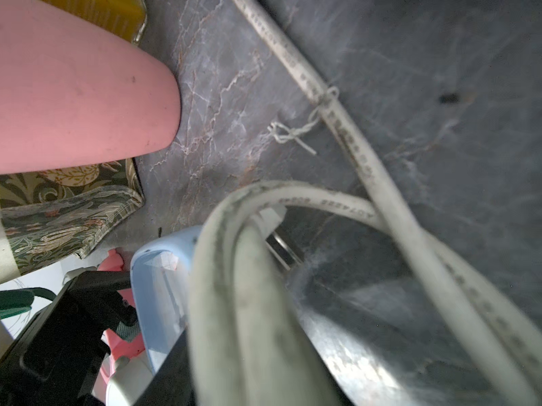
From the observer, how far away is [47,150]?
92mm

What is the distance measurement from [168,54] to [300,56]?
0.104 m

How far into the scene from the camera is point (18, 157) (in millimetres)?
85

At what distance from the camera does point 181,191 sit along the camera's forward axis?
0.156 metres

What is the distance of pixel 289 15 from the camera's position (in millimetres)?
90

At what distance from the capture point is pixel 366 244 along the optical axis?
8.7cm

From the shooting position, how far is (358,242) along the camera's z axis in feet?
0.290

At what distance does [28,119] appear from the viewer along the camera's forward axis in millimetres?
79

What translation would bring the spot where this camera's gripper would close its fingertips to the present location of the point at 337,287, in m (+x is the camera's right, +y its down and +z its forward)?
(0.038, -0.019, 0.001)

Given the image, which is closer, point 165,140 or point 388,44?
point 388,44

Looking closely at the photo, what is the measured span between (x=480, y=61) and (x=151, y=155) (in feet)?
0.613

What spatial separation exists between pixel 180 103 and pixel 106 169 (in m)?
0.106

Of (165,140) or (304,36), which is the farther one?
(165,140)

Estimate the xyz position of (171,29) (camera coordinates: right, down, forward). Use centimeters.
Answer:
(-6.4, -10.3, 13.7)

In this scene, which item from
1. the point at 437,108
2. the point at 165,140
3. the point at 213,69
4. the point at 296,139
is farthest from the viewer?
the point at 165,140

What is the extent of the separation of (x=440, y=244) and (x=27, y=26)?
160mm

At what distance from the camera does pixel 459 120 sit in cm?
6.8

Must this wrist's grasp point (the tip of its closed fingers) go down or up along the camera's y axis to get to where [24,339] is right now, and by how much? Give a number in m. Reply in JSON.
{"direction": "down", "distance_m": 0.026}

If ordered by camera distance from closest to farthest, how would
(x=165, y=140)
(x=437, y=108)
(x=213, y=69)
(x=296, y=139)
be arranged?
(x=437, y=108)
(x=296, y=139)
(x=213, y=69)
(x=165, y=140)

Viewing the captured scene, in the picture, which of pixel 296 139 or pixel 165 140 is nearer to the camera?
pixel 296 139

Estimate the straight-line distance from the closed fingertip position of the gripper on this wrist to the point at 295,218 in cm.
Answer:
5.0

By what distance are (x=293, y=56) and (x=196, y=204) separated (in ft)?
0.321

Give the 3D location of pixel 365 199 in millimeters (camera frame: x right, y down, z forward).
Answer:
(32, -1, 84)

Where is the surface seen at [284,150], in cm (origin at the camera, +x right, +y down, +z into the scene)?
(0.5, -2.1, 10.1)

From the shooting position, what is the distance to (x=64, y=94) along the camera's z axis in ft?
0.282

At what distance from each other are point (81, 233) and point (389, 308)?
0.375m

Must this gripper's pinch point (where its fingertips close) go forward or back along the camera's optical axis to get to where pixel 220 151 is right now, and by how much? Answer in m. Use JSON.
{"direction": "forward", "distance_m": 0.031}
